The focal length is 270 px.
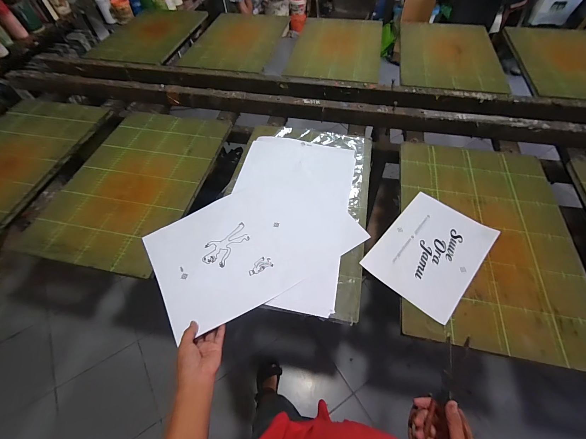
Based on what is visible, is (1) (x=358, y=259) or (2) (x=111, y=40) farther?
(2) (x=111, y=40)

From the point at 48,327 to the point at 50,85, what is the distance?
124.8 centimetres

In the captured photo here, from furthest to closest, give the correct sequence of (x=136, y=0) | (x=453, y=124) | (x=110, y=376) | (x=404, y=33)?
(x=136, y=0)
(x=110, y=376)
(x=404, y=33)
(x=453, y=124)

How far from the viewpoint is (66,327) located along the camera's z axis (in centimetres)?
144.6

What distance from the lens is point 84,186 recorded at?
771 millimetres

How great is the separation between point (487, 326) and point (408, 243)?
22.3 centimetres

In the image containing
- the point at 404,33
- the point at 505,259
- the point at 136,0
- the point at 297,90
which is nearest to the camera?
the point at 505,259

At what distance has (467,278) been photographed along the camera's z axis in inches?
23.62

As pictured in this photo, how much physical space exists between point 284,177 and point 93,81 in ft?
2.925

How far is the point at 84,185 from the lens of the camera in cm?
77.3

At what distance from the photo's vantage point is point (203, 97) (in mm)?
960

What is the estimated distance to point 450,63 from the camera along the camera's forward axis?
1.126 meters

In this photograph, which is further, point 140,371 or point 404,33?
point 140,371

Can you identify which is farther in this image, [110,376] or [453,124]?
[110,376]

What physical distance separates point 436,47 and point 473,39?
0.704 feet

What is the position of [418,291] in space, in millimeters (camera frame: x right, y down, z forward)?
(275, 158, 587)

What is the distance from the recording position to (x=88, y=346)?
138.6cm

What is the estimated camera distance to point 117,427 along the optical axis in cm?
123.9

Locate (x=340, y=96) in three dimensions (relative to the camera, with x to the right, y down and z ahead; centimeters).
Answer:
(17.6, -45.8, 99.5)

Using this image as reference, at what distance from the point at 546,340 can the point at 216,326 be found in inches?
25.65

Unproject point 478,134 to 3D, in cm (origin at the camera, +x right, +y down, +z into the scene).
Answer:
(59.7, -27.3, 86.2)

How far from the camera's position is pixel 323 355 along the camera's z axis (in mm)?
1333

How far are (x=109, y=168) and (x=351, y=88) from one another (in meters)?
0.850
